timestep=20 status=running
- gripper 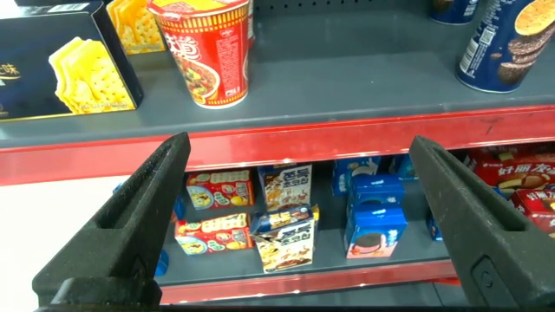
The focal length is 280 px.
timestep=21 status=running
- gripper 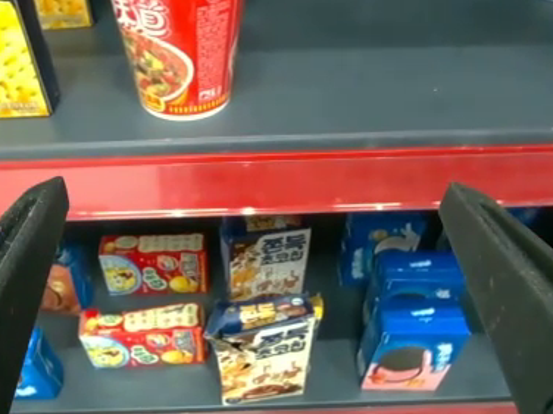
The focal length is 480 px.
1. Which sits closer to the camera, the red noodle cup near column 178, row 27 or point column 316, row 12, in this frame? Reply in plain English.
Between the red noodle cup near column 178, row 27 and point column 316, row 12, the one closer to the camera is the red noodle cup near column 178, row 27.
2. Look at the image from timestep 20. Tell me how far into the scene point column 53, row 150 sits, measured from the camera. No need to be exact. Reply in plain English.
Measured from the camera, point column 53, row 150 is 29 cm away.
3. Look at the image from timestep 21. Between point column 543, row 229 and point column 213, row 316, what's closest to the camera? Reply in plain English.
When point column 543, row 229 and point column 213, row 316 are compared by distance to the camera, the closer is point column 213, row 316.
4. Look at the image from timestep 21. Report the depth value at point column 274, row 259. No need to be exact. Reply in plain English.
The estimated depth of point column 274, row 259 from the camera is 62 cm.
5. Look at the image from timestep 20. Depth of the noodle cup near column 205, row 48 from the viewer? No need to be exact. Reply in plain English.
The z-distance from the camera to the noodle cup near column 205, row 48 is 25 cm.
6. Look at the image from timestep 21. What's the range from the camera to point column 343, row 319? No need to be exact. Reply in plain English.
The estimated depth of point column 343, row 319 from the camera is 70 cm.
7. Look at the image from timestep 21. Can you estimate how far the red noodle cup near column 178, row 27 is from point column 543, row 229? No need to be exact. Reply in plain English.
The actual distance between point column 543, row 229 and the red noodle cup near column 178, row 27 is close to 69 cm.
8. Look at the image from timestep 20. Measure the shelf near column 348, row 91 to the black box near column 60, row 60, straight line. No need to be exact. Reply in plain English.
The real-world distance between the shelf near column 348, row 91 and the black box near column 60, row 60 is approximately 29 cm.
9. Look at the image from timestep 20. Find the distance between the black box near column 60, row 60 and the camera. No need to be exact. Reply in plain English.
Along the camera's viewing axis, the black box near column 60, row 60 is 27 cm out.
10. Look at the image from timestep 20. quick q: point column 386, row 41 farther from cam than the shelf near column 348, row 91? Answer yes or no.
yes
